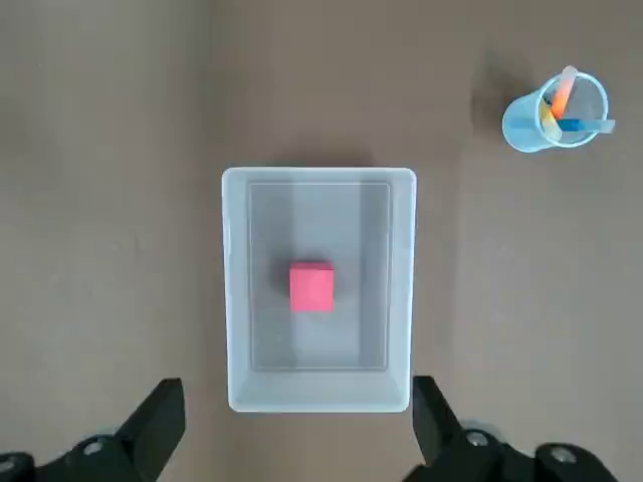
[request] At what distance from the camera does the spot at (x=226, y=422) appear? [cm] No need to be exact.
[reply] Roughly 62 centimetres.
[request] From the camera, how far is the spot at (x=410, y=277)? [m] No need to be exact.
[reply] Roughly 0.50 metres.
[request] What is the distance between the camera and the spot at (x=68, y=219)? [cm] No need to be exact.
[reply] Roughly 58 centimetres.
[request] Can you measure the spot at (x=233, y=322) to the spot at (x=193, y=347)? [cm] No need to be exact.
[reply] Roughly 13 centimetres.
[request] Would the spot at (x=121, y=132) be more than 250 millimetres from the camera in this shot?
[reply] Yes.
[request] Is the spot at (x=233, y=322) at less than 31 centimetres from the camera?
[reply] No.
